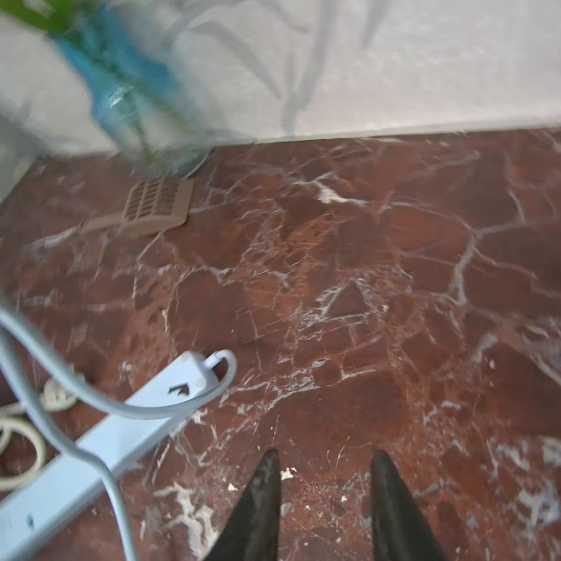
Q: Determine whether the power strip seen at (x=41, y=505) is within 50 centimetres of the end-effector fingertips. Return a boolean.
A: True
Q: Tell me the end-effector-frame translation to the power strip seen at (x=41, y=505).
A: Left 25.8 centimetres / down 21.0 centimetres / forward 10.7 centimetres
